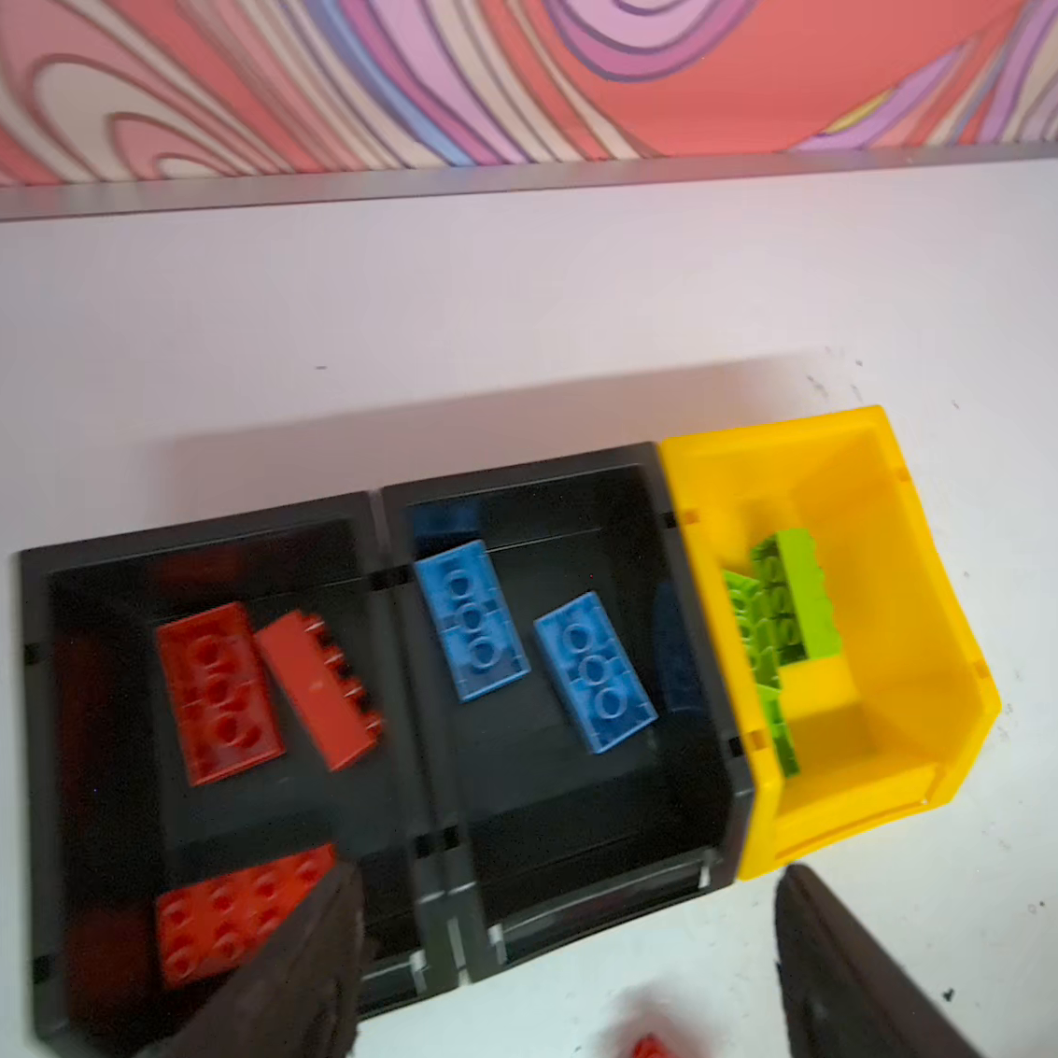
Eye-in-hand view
Question: To guard the stud-up lime brick at <802, 624> against a sideways collision with the blue brick at <591, 667>, on which side of the stud-up lime brick at <802, 624> should a bumper go, left or right?
Answer: left

Question: Placing ten identical items end to end, which would make the shorter row: ten of the blue brick at <591, 667> or the yellow bin at <890, 710>?
Answer: the blue brick

Question: If I'm setting the blue brick at <591, 667> down, will it need more room than the yellow bin at <890, 710>?
Answer: no

Question: Asked which side of the blue brick at <591, 667> the stud-up lime brick at <802, 624> is on, which answer would be the truth, left or right?
Answer: right

Question: If the yellow bin at <890, 710> were shoved to the right across the picture, would it head toward the middle or the edge?
Answer: the edge

